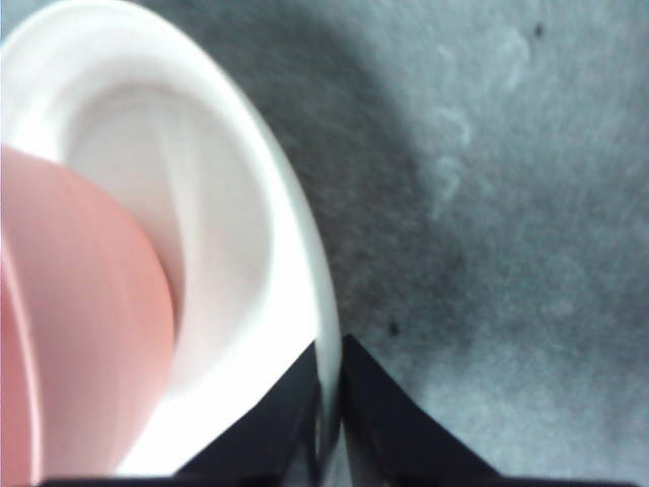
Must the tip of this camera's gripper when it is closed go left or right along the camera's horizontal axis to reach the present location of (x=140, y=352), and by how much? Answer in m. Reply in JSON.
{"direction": "left", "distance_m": 0.054}

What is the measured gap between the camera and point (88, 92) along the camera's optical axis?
16.1cm

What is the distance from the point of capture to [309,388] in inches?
3.66

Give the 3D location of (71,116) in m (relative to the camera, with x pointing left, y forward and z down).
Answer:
(0.095, 0.168, -0.046)

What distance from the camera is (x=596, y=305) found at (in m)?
0.106

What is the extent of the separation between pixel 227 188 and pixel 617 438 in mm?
123

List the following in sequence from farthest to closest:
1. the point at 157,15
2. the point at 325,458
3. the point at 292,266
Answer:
the point at 157,15, the point at 292,266, the point at 325,458

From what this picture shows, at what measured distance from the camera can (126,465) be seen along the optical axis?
7.00 inches

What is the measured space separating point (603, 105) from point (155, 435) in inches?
6.84

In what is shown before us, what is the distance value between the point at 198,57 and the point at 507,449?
141 mm

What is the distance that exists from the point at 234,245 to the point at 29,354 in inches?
2.45

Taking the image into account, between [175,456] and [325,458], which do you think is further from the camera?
[175,456]

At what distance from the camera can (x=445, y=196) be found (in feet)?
0.395

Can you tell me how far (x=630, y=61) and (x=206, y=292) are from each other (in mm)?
130

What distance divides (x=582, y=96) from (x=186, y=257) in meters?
0.122

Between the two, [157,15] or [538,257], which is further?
[157,15]

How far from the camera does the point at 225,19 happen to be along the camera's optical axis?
0.146 m

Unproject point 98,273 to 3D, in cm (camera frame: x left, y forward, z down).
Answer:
(6.0, 11.8, 0.8)

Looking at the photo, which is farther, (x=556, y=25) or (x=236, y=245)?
(x=236, y=245)

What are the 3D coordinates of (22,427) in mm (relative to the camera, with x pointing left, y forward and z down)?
(110, 162, 66)

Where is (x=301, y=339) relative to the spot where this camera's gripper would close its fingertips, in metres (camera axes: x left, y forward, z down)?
(0.010, 0.011, -0.001)

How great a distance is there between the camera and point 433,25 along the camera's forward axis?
117 mm

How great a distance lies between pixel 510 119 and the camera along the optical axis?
0.363ft

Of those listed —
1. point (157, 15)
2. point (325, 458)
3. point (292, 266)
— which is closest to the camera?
point (325, 458)

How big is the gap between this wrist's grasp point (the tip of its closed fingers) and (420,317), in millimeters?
25

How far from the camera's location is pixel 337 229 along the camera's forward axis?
0.448 feet

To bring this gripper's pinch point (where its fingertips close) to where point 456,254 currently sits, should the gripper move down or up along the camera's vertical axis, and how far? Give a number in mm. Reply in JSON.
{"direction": "up", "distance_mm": 26}
